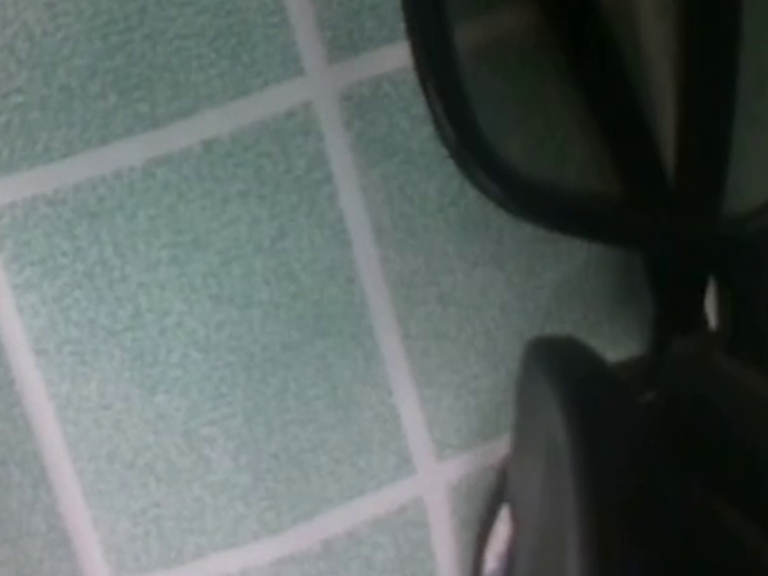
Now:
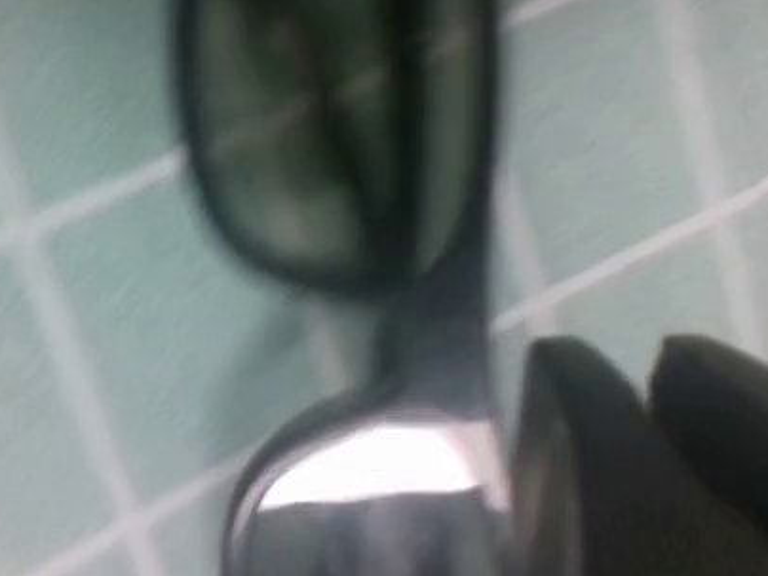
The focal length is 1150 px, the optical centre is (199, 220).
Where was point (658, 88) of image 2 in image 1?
out of view
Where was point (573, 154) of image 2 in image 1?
out of view
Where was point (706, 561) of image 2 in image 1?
on the gripper
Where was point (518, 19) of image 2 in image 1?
out of view
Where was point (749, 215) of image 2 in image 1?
out of view
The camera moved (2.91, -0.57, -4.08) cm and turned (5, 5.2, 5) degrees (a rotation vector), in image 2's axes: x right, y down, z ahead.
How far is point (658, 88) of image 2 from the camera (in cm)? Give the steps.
In image 1: out of view, so can't triangulate
Depth by eye: about 20.6 cm
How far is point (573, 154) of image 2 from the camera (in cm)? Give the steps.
In image 1: out of view, so can't triangulate
Depth by eye: about 20.1 cm
